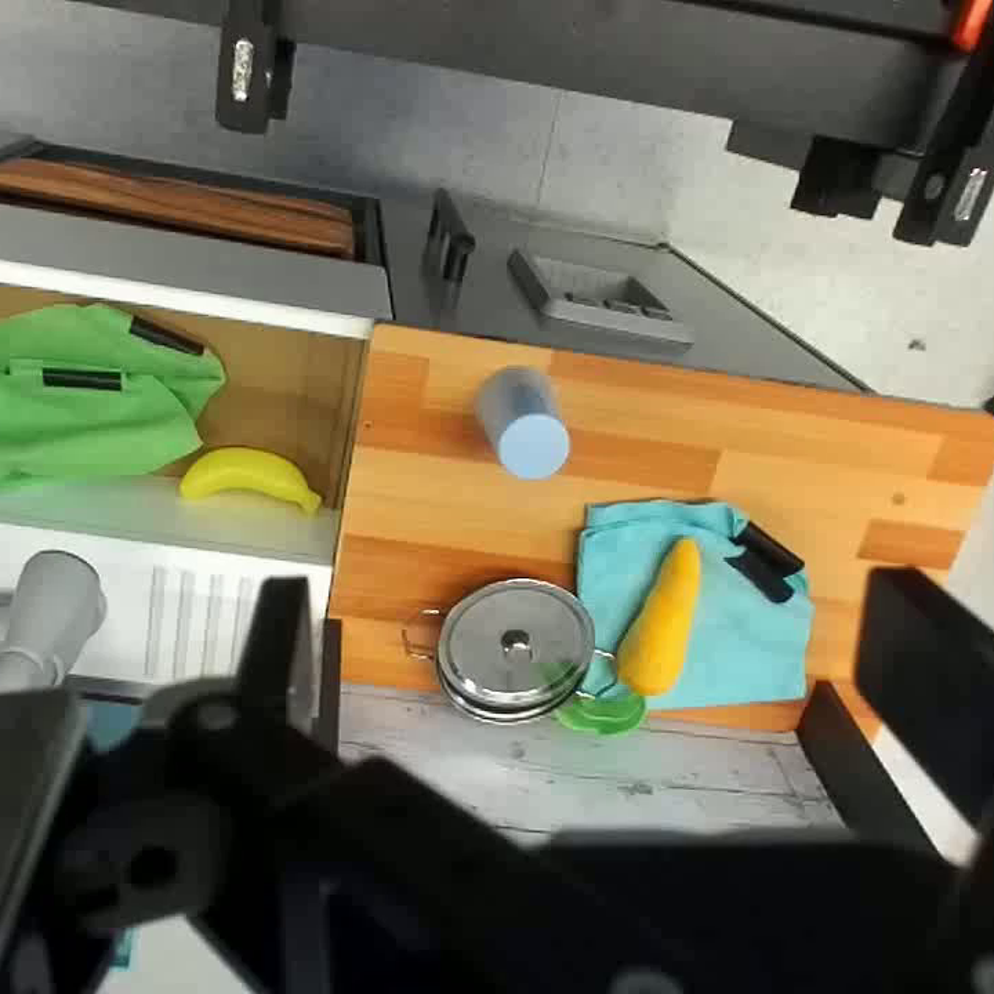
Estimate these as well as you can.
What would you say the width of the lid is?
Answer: Roughly 4.0 in.
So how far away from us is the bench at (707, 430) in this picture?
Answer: It's 24.1 in away.
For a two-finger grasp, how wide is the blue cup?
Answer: 1.6 in wide.
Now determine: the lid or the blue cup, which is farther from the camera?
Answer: The lid is further away.
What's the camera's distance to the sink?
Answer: Looks like 24.3 in.
